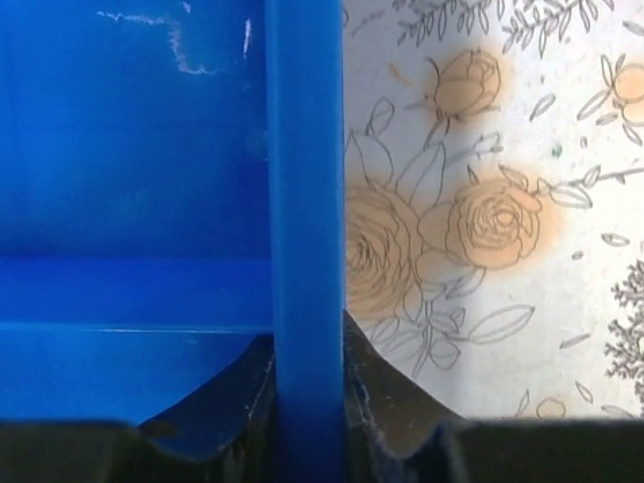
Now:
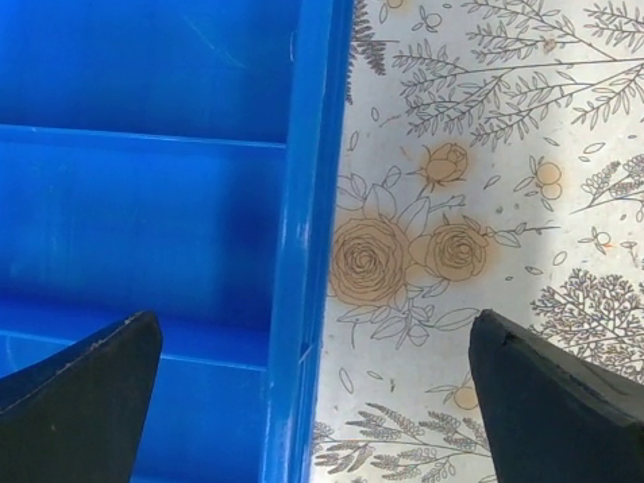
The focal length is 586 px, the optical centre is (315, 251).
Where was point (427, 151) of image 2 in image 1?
[434, 68]
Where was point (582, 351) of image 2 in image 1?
out of view
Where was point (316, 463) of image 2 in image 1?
out of view
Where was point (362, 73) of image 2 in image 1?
out of view
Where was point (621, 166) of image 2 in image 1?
out of view
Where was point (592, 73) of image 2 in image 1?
out of view
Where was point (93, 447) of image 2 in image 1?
on the gripper
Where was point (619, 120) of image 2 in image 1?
out of view
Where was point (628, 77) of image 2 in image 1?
out of view
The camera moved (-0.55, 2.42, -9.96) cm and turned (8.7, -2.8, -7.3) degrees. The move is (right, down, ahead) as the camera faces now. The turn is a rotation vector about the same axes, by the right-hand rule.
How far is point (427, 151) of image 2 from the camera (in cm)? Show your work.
Match in image 1: (434, 68)
Lens distortion: small
Corrected for the turn = (434, 68) rotated by (-8.7, 2.8, 7.3) degrees = (476, 178)
Shift in x = 476 − 427 = 49 px
Pixels from centre = 476 − 315 = 161 px
Depth = (focal length × move right − pixels from centre × move ahead) / shift = (586 × (-0.55) − 161 × (-9.96)) / 49 = (-322.3 − (-1603.56)) / 49 = 1281.26 / 49 = 26.1 cm
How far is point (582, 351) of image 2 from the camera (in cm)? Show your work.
Match in image 1: out of view, so can't triangulate
Depth by eye ≈ 25.7 cm
